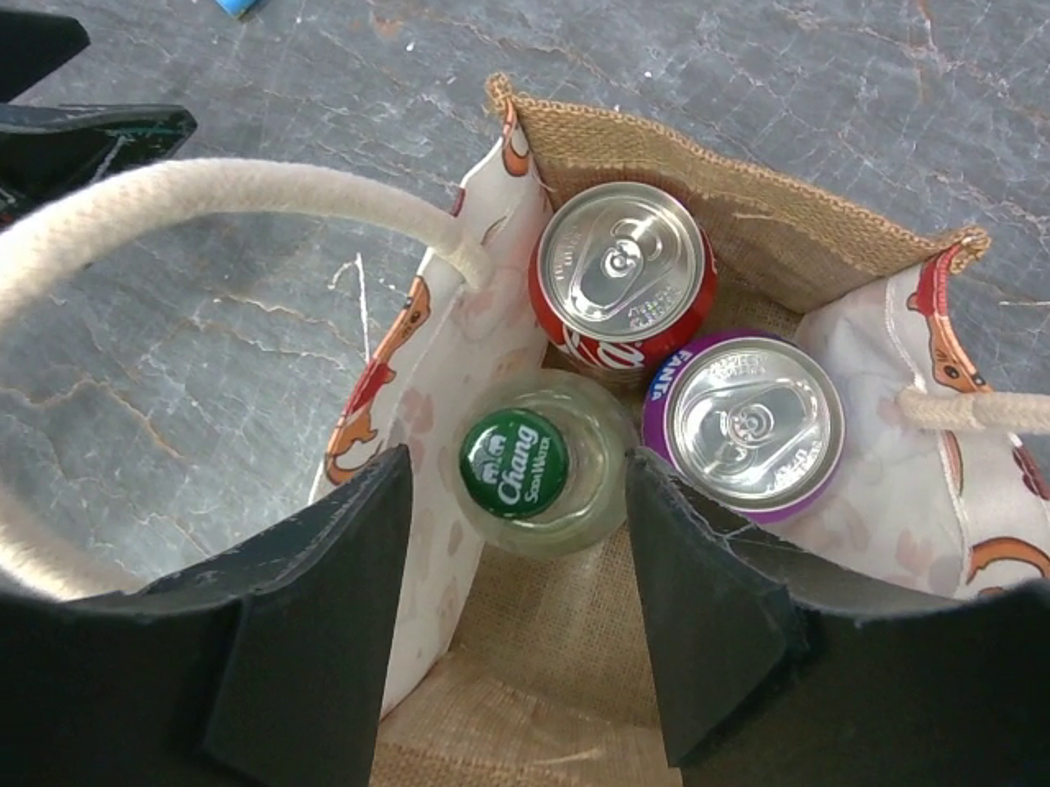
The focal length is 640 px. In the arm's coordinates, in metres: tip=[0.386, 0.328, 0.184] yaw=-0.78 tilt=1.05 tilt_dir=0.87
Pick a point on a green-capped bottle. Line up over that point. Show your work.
Green-capped bottle: at (545, 438)
Spot straight below the gripper: (518, 468)
Gap right in the image ≈ 0.006 m
Gap up in the image ≈ 0.006 m
Image right, in the arm's axes = (cos(yaw), sin(yaw)) = (cos(-0.78), sin(-0.78)) = (0.711, -0.703)
Image up, in the arm's axes = (-sin(yaw), cos(yaw)) = (0.703, 0.711)
Move = gap right × image right + gap up × image up = 0.006 × (0.711, -0.703) + 0.006 × (0.703, 0.711) = (0.008, 0.000) m
Target = tip + move = (0.386, 0.328) + (0.008, 0.000) = (0.394, 0.328) m
Distance to move = √(0.008² + 0.000²) = 0.008 m
Lined up already (within 0.02 m)? 0.008 < 0.02, so yes
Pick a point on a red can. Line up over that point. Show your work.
Red can: at (620, 277)
Spot straight below the gripper: (518, 468)
Gap right in the image ≈ 0.027 m
Gap up in the image ≈ 0.063 m
Image right, in the arm's axes = (cos(yaw), sin(yaw)) = (cos(-0.78), sin(-0.78)) = (0.711, -0.703)
Image up, in the arm's axes = (-sin(yaw), cos(yaw)) = (0.703, 0.711)
Move = gap right × image right + gap up × image up = 0.027 × (0.711, -0.703) + 0.063 × (0.703, 0.711) = (0.063, 0.026) m
Target = tip + move = (0.386, 0.328) + (0.063, 0.026) = (0.449, 0.354) m
Distance to move = √(0.063² + 0.026²) = 0.068 m
Lined up already (within 0.02 m)? 0.068 ≥ 0.02, so no
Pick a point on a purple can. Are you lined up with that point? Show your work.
Purple can: at (745, 417)
Spot straight below the gripper: (518, 468)
Gap right in the image ≈ 0.064 m
Gap up in the image ≈ 0.017 m
Image right, in the arm's axes = (cos(yaw), sin(yaw)) = (cos(-0.78), sin(-0.78)) = (0.711, -0.703)
Image up, in the arm's axes = (-sin(yaw), cos(yaw)) = (0.703, 0.711)
Move = gap right × image right + gap up × image up = 0.064 × (0.711, -0.703) + 0.017 × (0.703, 0.711) = (0.057, -0.033) m
Target = tip + move = (0.386, 0.328) + (0.057, -0.033) = (0.443, 0.295) m
Distance to move = √(0.057² + (-0.033)²) = 0.066 m
Lined up (within 0.02 m)? 0.066 ≥ 0.02, so no
